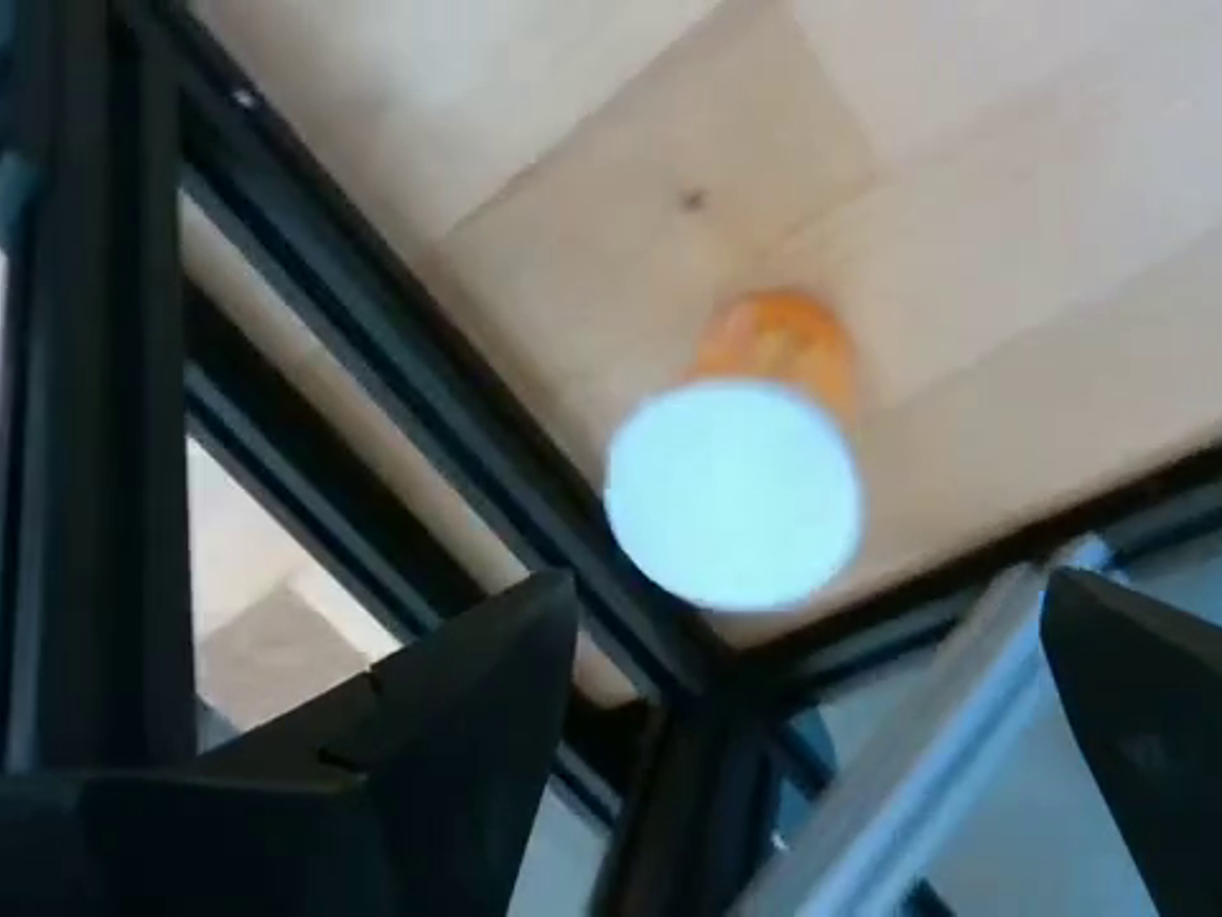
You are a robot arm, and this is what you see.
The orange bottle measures 1.7 in across.
